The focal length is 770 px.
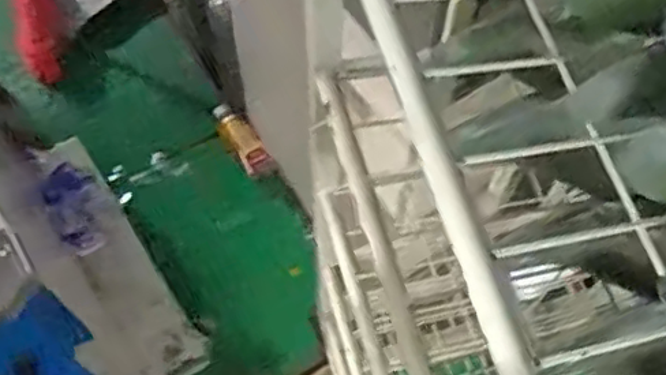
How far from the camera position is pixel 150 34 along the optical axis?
61.25 inches

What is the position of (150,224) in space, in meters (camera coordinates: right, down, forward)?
(-0.380, 0.077, 1.605)

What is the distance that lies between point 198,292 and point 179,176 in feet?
0.804

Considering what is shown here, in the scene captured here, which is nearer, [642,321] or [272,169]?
[642,321]

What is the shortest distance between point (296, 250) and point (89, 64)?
1.864 ft

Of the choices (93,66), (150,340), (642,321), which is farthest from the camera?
(93,66)

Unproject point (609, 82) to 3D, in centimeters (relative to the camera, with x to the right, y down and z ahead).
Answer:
(13.5, -5.1, 37.1)

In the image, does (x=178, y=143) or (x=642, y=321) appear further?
(x=178, y=143)

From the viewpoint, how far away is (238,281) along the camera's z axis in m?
1.597

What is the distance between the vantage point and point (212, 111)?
1.604 meters

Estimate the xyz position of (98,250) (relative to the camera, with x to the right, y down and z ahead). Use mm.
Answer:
(-407, 109, 1340)

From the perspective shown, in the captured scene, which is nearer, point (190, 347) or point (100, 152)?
point (190, 347)

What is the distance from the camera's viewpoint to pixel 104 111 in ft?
5.134

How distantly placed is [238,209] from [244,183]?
0.058m

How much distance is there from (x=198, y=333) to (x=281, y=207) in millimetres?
369

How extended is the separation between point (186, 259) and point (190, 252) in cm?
1.6

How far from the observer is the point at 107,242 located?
1.347 m

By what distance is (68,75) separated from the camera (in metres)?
1.554

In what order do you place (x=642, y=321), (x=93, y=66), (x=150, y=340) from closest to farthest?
(x=642, y=321) → (x=150, y=340) → (x=93, y=66)

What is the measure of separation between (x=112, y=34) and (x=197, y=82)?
194 millimetres

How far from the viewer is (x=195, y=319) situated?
1.354m

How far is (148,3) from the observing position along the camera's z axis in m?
1.645

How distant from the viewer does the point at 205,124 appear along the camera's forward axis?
5.280 feet
